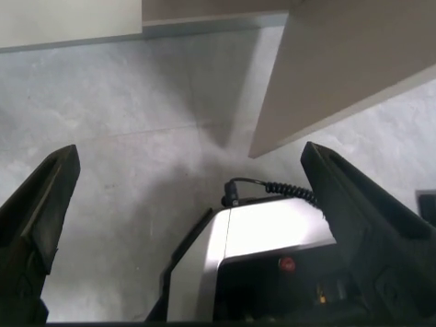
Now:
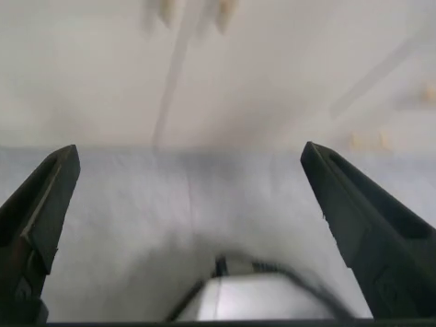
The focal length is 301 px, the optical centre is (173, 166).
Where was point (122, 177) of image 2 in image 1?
[115, 73]
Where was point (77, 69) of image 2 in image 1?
out of view
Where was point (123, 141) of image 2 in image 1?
[104, 26]
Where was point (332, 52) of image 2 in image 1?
out of view
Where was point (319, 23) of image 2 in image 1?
out of view
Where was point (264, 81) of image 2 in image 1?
out of view
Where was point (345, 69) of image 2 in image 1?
out of view
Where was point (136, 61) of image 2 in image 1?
out of view
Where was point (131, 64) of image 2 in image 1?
out of view
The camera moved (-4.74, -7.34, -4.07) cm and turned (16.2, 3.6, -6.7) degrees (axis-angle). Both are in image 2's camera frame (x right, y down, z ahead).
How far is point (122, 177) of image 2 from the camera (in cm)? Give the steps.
In image 1: (115, 73)
Lens distortion: small
Corrected for the turn = (115, 73) rotated by (-16.2, -3.6, 6.7) degrees = (104, 153)
Shift in y = 153 - 177 = -24 px
Pixels from centre = 153 - 166 = -13 px
Depth = (focal length * move down - pixels from centre * move ahead) / shift = (301 * (-7.34) - (-13) * (-4.07)) / (-24) = (-2209.34 - 52.91) / (-24) = -2262.25 / (-24) = 94.3 cm
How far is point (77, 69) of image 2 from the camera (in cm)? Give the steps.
In image 1: out of view, so can't triangulate
Depth: about 53.5 cm
